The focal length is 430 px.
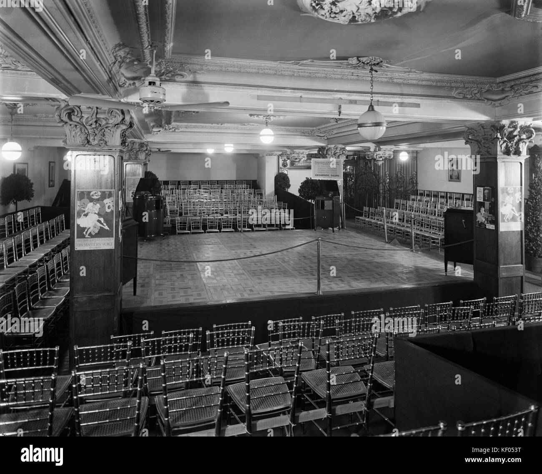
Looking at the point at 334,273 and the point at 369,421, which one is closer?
the point at 369,421

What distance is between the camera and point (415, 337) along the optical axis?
366cm

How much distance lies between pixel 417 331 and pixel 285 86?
3697 millimetres

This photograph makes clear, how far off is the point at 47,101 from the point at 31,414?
177 inches

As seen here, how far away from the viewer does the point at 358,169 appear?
19.9 meters

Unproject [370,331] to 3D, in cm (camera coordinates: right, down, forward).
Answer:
(127, 120, 544)

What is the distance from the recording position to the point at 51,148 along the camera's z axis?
14.2m

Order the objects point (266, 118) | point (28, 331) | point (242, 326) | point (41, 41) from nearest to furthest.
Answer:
point (41, 41)
point (28, 331)
point (242, 326)
point (266, 118)

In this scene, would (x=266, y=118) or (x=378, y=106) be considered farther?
(x=266, y=118)

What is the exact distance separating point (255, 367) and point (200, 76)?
3.85m

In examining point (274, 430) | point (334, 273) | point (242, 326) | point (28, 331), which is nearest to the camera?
point (274, 430)

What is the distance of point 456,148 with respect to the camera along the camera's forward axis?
1589 cm

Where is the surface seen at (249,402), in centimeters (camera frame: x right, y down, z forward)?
(-17, 130, 335)

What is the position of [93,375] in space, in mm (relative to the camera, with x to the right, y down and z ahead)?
(-1499, 1173, 3602)

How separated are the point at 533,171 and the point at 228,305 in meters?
8.08

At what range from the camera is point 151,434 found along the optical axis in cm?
386

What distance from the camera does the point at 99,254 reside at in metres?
5.73

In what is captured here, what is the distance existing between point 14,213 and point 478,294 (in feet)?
35.8

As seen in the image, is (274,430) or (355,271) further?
(355,271)

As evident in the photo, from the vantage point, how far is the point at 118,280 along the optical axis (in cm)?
584

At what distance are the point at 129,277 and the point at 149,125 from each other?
525cm

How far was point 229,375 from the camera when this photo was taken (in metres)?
4.20

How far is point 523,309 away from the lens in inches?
232
